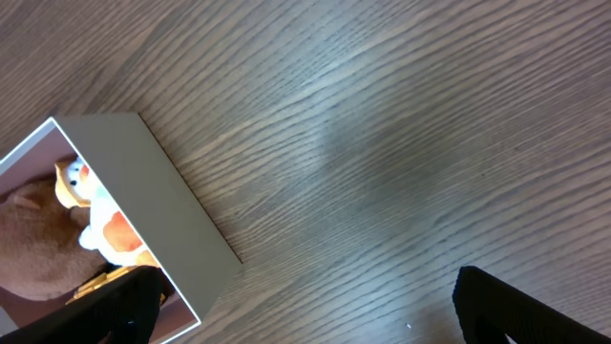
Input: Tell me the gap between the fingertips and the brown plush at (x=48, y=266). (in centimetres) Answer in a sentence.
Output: The brown plush at (x=48, y=266) sits 30.6 centimetres from the gripper's fingertips.
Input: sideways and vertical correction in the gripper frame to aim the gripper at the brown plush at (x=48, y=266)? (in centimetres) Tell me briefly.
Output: Go 23.6 centimetres left and 12.7 centimetres down.
